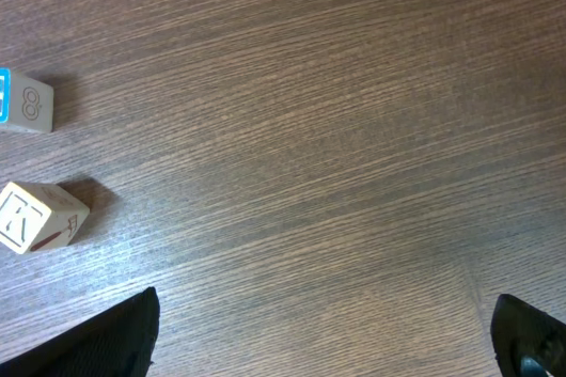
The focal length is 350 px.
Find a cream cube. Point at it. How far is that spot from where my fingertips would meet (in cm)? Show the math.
Where the fingertips would meet: pixel (325, 310), depth ≈ 9.5 cm
Cream cube: pixel (37, 215), depth ≈ 18.5 cm
Forward = object depth − fingertip depth = 18.5 − 9.5 = 9.0 cm
Right of the fingertips ≈ -15.5 cm
Down from the fingertips ≈ -1.8 cm
Distance = √(forward² + right² + down²) = √(9.0² + (-15.5)² + (-1.8)²) = 18.0 cm
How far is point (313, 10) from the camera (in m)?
0.223
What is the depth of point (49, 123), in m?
0.217
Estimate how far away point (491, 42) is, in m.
0.220
